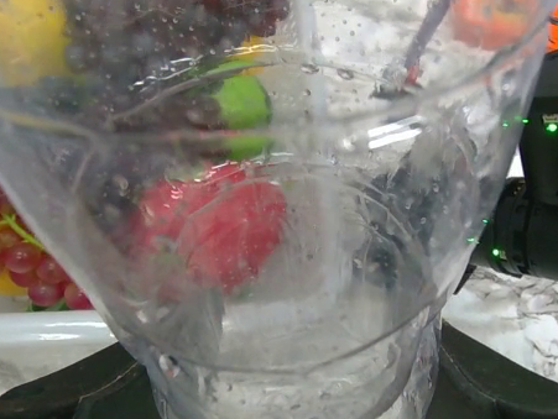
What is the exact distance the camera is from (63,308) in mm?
293

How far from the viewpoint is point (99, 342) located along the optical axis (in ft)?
0.865

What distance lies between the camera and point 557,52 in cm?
22.4

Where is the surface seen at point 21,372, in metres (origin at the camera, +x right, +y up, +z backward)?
(-0.174, -0.112, -0.339)

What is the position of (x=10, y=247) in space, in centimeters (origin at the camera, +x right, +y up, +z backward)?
(-15.3, -2.3, -29.1)

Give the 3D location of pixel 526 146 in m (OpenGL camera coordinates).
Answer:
(0.118, 0.030, -0.222)

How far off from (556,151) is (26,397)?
8.66 inches

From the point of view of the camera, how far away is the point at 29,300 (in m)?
0.309

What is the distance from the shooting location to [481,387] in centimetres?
7.1

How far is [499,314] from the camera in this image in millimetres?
423

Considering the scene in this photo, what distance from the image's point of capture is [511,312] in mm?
427

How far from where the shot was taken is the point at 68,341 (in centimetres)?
26.0

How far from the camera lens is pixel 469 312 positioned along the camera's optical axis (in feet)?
1.376
